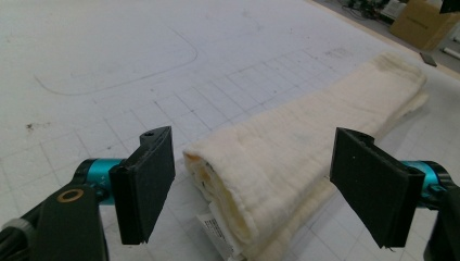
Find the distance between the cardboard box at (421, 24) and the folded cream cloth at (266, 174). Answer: 3269 millimetres
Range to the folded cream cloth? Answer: 134 millimetres
